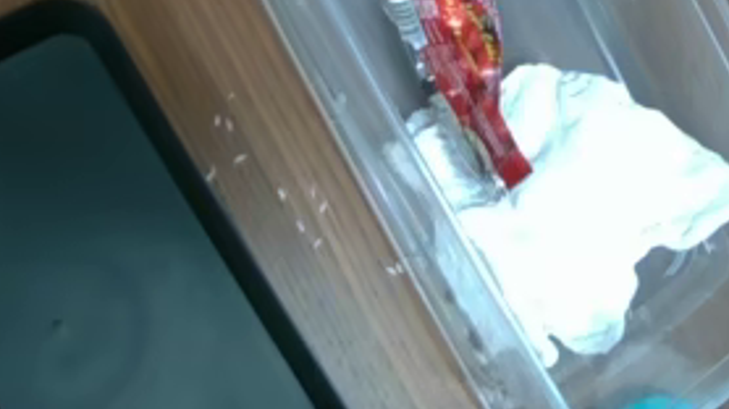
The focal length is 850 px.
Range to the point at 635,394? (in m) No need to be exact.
That's 0.50 m.

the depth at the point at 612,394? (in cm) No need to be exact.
Close to 50 cm.

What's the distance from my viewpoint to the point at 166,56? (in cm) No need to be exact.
It's 44 cm away.

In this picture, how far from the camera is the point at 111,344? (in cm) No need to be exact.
Its depth is about 43 cm.

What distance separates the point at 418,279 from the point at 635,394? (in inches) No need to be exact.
About 6 in, straight-line.

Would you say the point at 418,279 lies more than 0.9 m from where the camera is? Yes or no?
no

